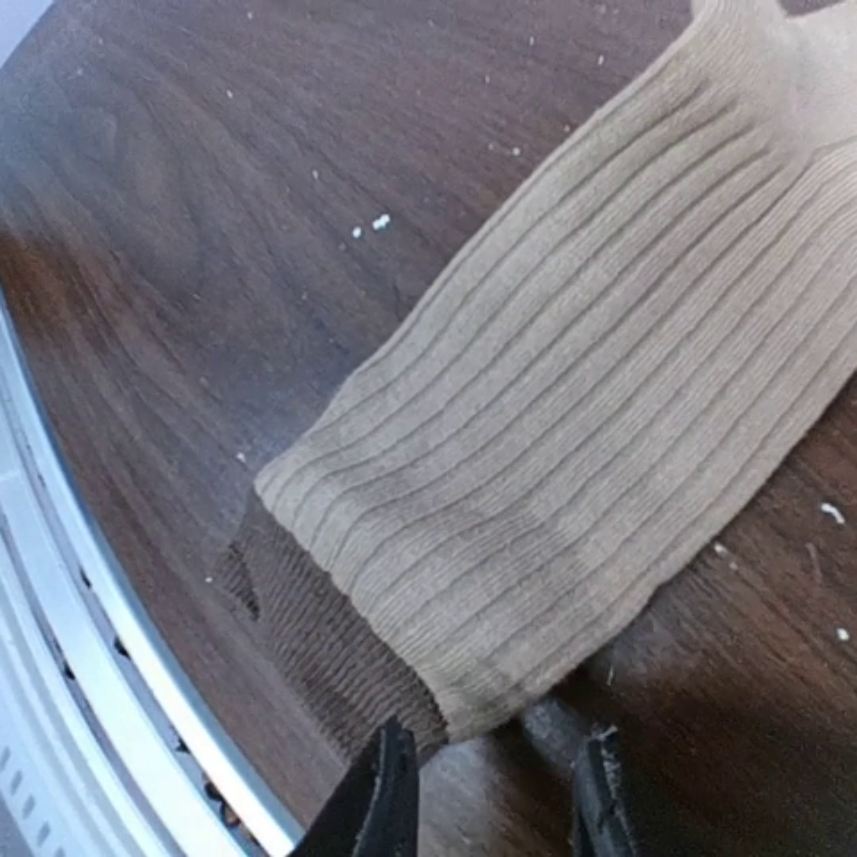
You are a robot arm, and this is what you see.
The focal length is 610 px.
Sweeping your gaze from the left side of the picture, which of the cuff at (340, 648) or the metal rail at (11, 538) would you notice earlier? the metal rail
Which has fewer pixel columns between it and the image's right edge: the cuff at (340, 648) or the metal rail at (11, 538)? the cuff
